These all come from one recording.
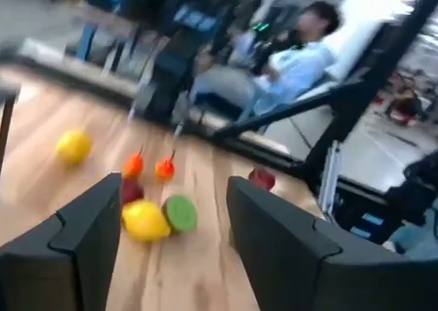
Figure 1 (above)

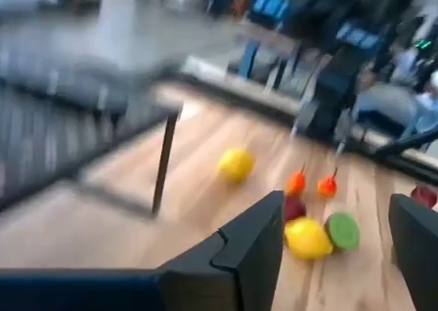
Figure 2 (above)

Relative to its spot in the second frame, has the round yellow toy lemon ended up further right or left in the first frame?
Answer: left
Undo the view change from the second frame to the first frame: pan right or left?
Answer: left
